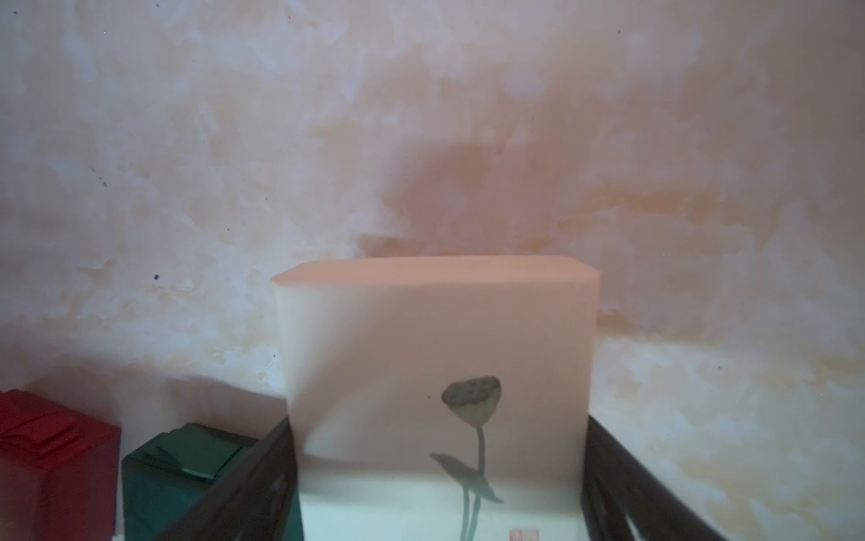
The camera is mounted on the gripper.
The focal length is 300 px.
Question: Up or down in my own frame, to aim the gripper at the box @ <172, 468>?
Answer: To aim directly at the box @ <172, 468>, the end effector must shift, in its own frame, down.

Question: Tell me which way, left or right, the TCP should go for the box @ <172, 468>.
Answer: For alignment with the box @ <172, 468>, the direction of travel is left.

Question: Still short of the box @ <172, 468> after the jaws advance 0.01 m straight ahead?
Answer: yes

